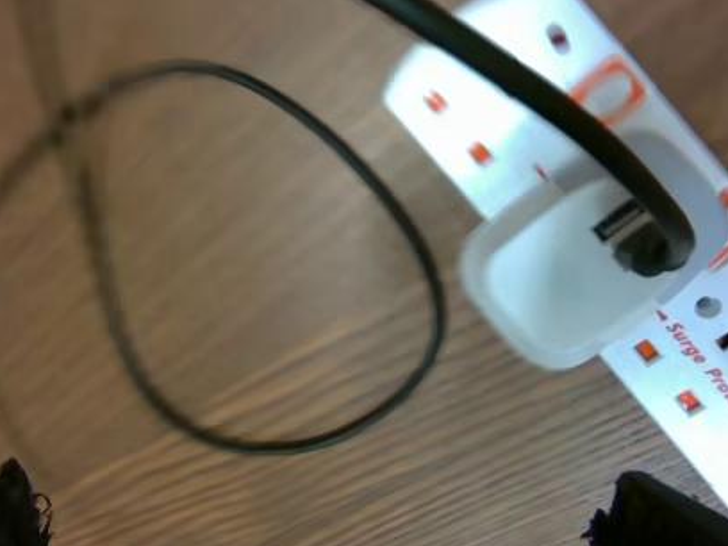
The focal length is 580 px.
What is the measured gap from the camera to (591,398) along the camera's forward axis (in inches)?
9.08

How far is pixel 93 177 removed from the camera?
25.6cm

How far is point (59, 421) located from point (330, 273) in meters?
0.173

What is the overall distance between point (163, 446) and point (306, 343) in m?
0.098

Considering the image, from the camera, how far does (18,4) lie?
0.801 ft

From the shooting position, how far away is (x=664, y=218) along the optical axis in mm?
102

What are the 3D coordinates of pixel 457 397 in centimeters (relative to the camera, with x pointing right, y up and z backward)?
(3.9, -5.2, -24.2)

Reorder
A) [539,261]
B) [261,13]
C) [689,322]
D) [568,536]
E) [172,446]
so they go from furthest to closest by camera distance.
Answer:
[172,446] → [568,536] → [261,13] → [689,322] → [539,261]

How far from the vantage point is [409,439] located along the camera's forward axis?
25.2 centimetres

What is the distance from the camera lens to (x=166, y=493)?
0.288 metres

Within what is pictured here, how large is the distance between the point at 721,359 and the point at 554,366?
6.1cm

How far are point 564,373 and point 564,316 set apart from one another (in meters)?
0.073

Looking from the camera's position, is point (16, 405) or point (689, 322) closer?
point (689, 322)

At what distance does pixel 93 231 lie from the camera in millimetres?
262

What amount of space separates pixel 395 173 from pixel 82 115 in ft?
0.464

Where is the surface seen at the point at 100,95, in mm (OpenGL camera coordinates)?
(-114, 77, -246)

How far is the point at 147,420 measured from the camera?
28.0 centimetres

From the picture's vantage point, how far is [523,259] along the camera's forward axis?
165mm

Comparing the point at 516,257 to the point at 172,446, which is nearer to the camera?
the point at 516,257

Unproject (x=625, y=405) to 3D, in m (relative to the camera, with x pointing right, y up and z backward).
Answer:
(0.101, -0.052, -0.229)

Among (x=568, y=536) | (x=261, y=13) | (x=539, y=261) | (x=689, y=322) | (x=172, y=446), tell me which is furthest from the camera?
(x=172, y=446)

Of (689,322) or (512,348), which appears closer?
(689,322)

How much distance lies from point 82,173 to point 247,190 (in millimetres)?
81
